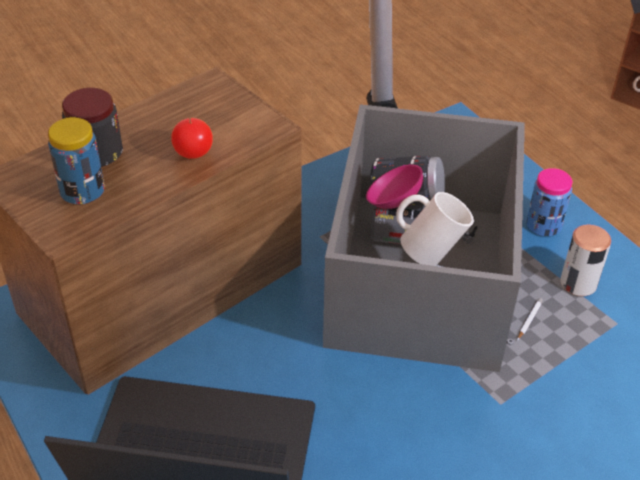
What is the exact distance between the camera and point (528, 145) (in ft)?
11.13

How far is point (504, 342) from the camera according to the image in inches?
61.95

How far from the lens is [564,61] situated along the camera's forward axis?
3763 mm

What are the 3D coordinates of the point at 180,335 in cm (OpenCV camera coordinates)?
(-23.9, 16.3, 166.5)

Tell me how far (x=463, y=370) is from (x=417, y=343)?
0.307 ft

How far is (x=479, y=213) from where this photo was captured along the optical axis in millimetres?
1901

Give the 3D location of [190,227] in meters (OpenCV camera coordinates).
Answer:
(-0.203, -0.020, 1.525)

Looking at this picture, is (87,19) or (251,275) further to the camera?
(87,19)

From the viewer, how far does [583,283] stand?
5.658ft

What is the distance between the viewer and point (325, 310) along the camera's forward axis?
159.1 cm

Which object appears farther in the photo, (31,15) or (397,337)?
(31,15)

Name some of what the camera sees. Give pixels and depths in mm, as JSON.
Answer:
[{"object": "mug", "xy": [434, 227], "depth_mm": 1594}, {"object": "jar", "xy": [75, 160], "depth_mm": 1379}]

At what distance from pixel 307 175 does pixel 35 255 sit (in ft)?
2.30

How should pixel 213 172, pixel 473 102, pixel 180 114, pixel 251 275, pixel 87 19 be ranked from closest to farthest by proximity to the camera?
1. pixel 213 172
2. pixel 180 114
3. pixel 251 275
4. pixel 473 102
5. pixel 87 19

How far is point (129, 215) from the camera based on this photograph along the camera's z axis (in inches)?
56.26

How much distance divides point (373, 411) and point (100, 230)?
522 mm

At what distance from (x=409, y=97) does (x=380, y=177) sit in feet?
6.32

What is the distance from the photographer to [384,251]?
1823 mm
